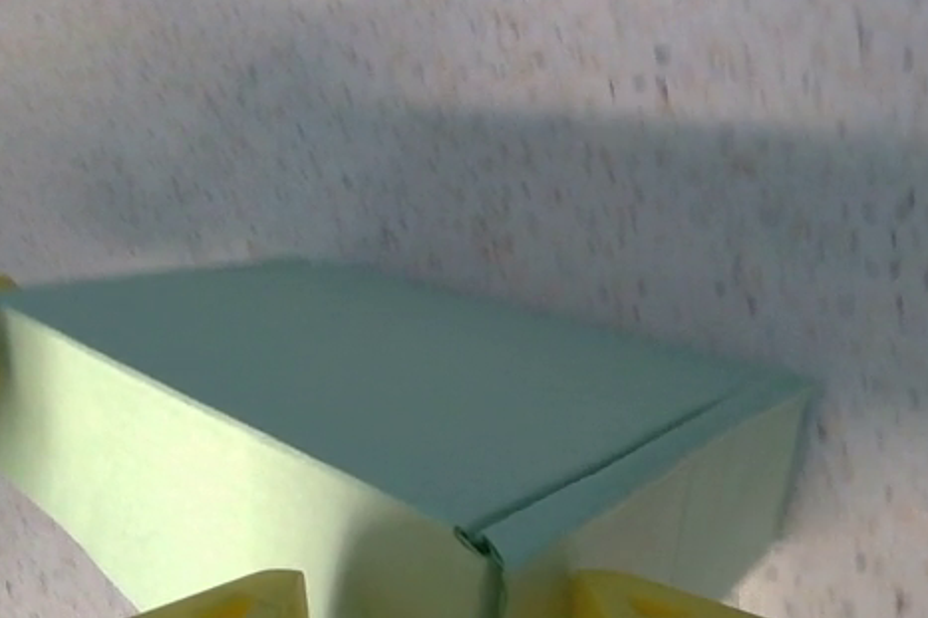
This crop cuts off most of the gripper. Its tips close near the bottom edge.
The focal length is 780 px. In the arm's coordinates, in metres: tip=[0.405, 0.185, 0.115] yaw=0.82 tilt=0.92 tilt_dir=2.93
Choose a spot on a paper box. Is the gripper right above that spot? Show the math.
Paper box: pixel (428, 450)
Spot straight below the gripper: (435, 608)
Gap right in the picture ≈ -0.004 m
Gap up in the picture ≈ 0.021 m
Picture right, in the arm's axes = (cos(yaw), sin(yaw)) = (cos(0.82), sin(0.82)) = (0.682, 0.731)
Picture up, in the arm's axes = (-sin(yaw), cos(yaw)) = (-0.731, 0.682)
Move = gap right × picture right + gap up × picture up = -0.004 × (0.682, 0.731) + 0.021 × (-0.731, 0.682) = (-0.018, 0.011) m
Goal = tip + move = (0.405, 0.185) + (-0.018, 0.011) = (0.387, 0.196) m
Distance to move = √((-0.018)² + 0.011²) = 0.021 m
Lined up (within 0.02 m)? 0.021 ≥ 0.02, so no
